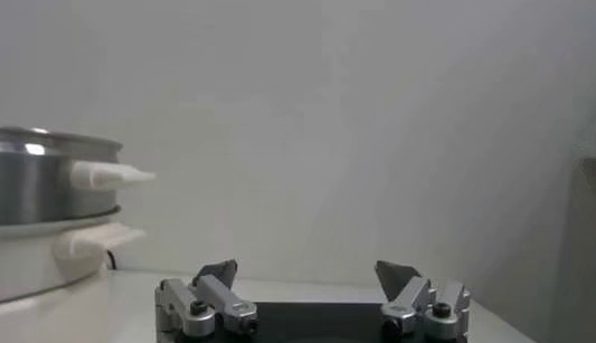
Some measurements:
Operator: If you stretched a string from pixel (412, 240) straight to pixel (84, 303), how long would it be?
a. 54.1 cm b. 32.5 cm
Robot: a.
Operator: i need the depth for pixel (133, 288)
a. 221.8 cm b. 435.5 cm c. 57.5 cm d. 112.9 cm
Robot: c.
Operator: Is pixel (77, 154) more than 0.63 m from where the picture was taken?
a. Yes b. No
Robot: b.
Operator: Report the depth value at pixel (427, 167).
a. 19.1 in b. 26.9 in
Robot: b.
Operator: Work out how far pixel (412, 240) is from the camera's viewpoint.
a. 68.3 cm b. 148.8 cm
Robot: a.
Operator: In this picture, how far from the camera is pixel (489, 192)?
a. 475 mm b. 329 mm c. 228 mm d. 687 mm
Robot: d.
